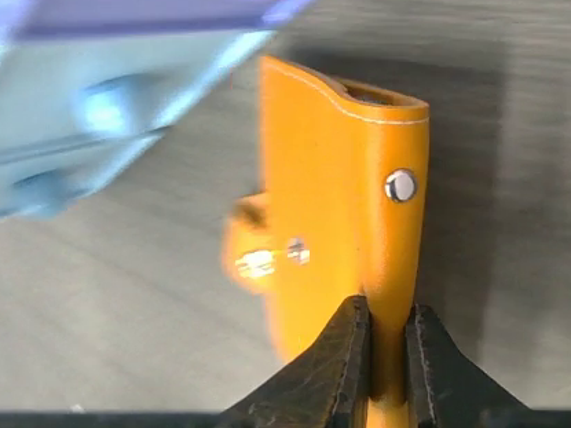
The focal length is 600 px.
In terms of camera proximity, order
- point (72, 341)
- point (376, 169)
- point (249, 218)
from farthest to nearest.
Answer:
point (72, 341) → point (249, 218) → point (376, 169)

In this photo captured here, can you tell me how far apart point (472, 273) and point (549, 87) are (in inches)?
2.11

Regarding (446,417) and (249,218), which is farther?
(249,218)

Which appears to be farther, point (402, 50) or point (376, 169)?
point (402, 50)

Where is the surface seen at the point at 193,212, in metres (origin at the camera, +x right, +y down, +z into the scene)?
(-0.034, 0.000, 0.243)

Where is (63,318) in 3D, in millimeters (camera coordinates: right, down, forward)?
(-124, 61, 367)

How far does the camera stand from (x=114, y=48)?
160 mm

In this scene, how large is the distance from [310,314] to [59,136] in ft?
0.33

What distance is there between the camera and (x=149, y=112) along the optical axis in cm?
19.9

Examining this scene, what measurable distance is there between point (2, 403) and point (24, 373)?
0.261ft

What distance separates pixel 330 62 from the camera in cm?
17.2

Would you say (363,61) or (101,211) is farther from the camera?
(101,211)

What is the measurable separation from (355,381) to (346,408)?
1.3 cm

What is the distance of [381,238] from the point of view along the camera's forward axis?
122 mm

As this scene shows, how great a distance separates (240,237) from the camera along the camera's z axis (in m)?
0.20

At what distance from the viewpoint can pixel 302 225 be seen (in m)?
0.16

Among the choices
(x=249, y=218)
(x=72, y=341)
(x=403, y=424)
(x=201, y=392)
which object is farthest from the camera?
(x=72, y=341)

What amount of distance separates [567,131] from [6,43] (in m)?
0.12

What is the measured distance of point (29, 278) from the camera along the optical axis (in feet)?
1.27

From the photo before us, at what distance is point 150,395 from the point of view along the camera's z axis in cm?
31.9

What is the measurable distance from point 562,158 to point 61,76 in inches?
4.90

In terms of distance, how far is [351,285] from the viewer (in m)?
0.14

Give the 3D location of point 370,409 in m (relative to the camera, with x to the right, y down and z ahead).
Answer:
(0.020, 0.046, 0.137)
